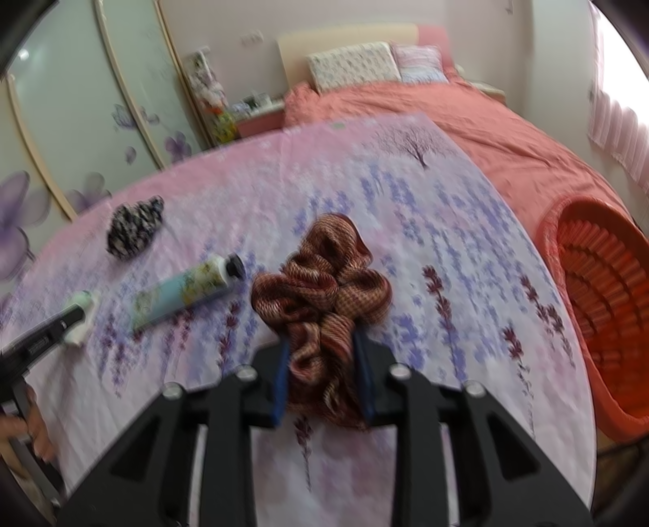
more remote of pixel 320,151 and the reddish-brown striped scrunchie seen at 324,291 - Pixel 320,151
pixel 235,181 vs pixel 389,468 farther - Pixel 235,181
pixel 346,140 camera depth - 0.295 metres
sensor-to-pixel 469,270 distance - 0.146 metres
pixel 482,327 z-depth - 0.121 metres
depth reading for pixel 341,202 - 0.212 metres
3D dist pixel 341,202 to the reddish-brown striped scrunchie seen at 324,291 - 0.121 metres
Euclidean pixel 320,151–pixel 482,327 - 0.255 metres
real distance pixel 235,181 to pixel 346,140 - 0.150 metres
